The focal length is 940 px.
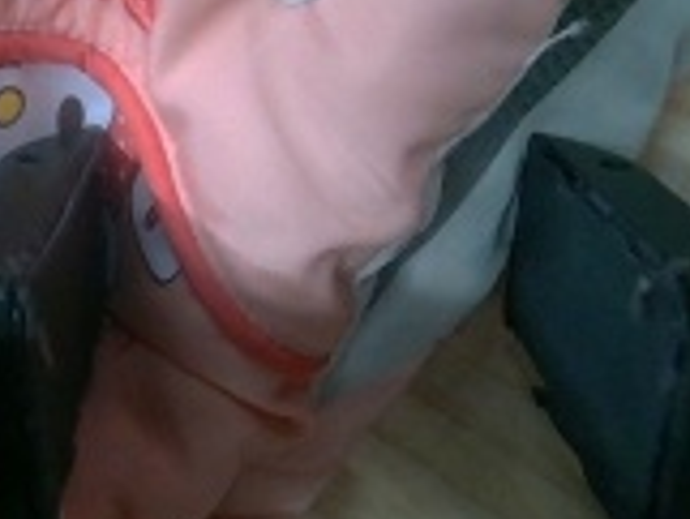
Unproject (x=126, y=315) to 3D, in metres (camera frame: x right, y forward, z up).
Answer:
(-0.022, 0.093, -0.006)

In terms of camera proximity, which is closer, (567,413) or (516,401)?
(567,413)

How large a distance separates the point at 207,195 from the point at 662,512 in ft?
0.150

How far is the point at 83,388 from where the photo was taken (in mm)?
85

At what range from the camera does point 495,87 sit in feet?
0.281

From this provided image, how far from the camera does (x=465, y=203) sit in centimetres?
9.6

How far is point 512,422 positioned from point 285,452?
32mm

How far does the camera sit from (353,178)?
0.278 ft

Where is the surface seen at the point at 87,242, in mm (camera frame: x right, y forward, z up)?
(-24, 84, 2)

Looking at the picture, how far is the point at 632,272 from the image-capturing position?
0.078 meters

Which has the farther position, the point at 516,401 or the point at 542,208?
the point at 516,401

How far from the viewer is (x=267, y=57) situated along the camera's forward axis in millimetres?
86

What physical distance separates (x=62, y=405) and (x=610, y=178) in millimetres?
52

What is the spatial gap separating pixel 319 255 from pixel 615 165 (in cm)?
2.9

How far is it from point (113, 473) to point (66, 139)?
33 mm

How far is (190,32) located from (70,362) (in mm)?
33

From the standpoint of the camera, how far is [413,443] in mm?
120

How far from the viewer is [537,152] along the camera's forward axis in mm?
92

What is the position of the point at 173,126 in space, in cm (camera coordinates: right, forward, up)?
(-1.7, 8.9, 1.3)

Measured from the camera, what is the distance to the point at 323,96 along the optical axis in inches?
3.30
